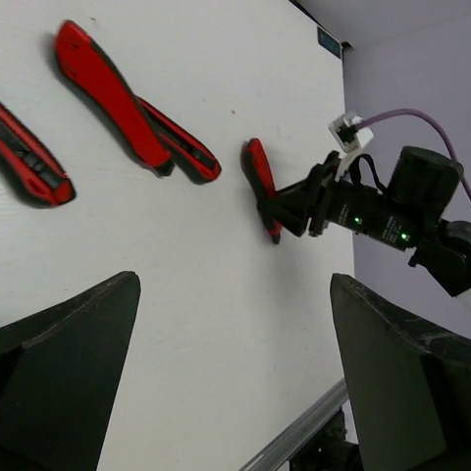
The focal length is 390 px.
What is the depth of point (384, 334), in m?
0.09
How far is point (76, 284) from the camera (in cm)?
33.8
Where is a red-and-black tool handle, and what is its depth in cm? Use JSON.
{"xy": [84, 64], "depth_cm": 31.9}
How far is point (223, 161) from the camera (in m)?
0.50
